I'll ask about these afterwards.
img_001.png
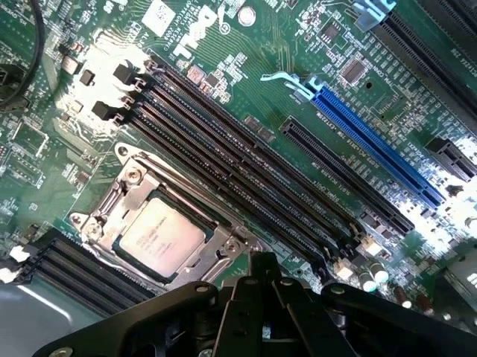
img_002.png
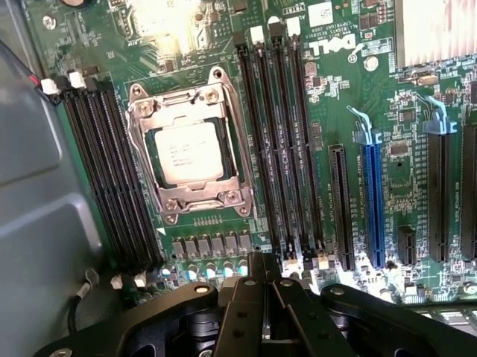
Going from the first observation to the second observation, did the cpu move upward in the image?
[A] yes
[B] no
A
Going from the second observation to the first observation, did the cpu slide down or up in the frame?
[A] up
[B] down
B
